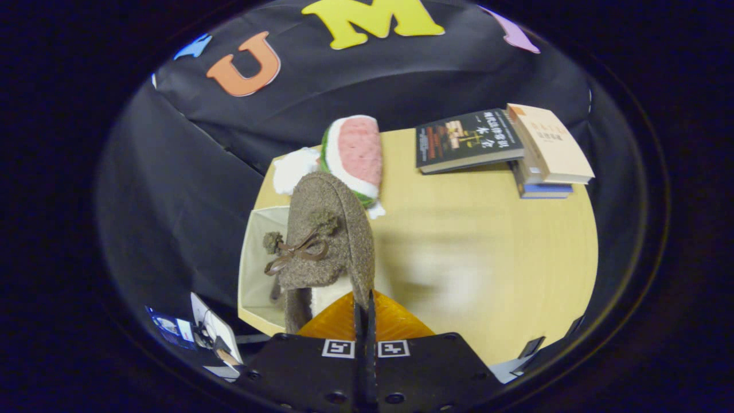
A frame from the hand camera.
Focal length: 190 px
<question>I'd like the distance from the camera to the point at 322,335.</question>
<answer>0.072 metres.</answer>
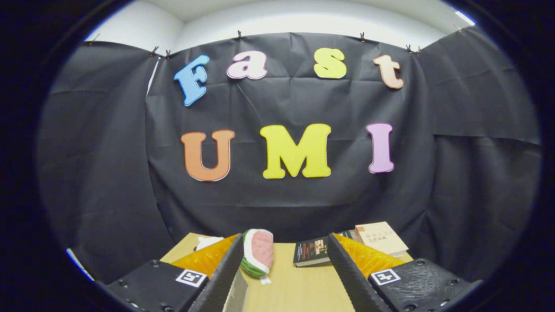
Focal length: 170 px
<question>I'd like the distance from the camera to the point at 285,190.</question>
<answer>0.877 metres.</answer>
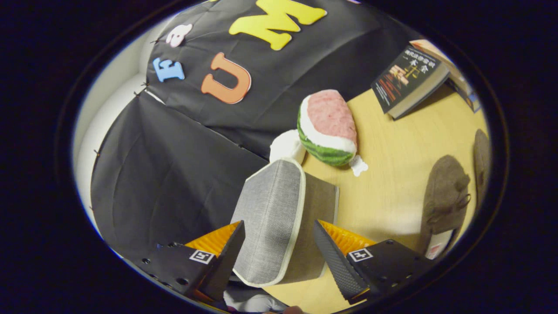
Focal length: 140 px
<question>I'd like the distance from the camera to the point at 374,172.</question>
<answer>0.261 metres.</answer>
